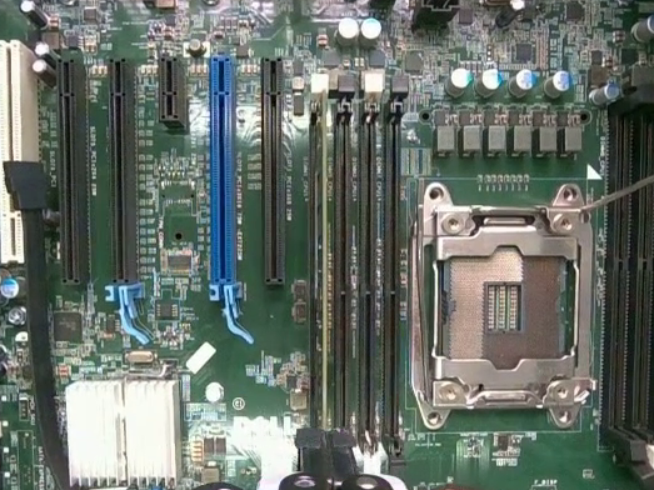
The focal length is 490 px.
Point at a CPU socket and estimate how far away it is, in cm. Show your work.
Position in the image: (500, 275)
Opposite edges: (500, 207), (502, 407)
Apparent span = √((502 − 500)² + (407 − 207)²) = 200 px
True span ≈ 8.3 cm
Depth = focal length × true span / apparent span = 490 × 8.3 / 200 = 20.3 cm
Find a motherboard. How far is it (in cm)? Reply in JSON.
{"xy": [289, 164], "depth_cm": 20.4}
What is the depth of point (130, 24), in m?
0.202
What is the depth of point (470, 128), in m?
0.198
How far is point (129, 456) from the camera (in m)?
0.199
